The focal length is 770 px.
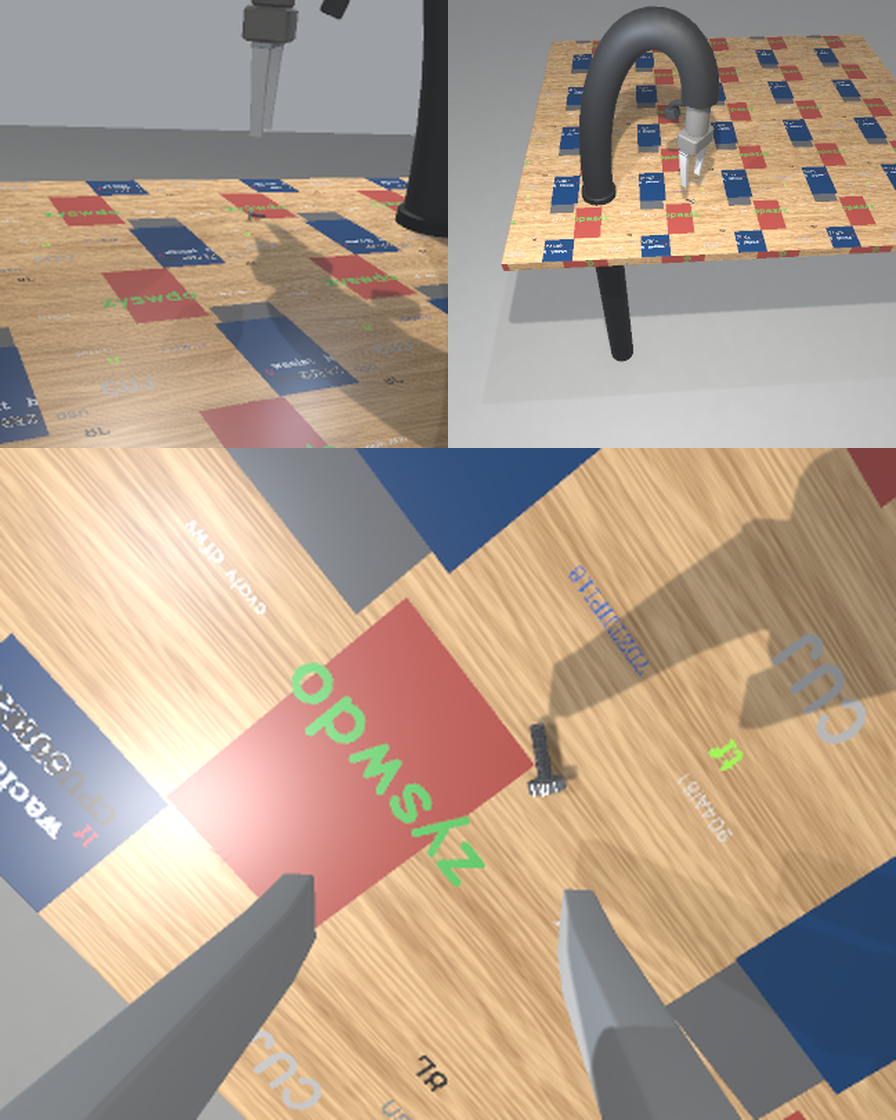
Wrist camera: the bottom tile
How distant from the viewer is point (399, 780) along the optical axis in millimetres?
253

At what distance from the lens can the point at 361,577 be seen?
239 millimetres

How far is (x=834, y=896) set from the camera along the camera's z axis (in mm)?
249

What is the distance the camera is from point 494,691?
0.799ft

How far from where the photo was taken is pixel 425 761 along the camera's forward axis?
0.25 m

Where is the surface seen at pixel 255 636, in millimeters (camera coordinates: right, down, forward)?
(-59, -45, 246)

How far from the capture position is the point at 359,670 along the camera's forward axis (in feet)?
0.81

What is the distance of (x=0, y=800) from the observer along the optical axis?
265mm

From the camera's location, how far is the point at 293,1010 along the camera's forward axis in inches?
10.83

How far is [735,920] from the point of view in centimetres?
25.4

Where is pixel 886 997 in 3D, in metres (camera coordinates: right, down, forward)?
(0.153, 0.075, 0.256)
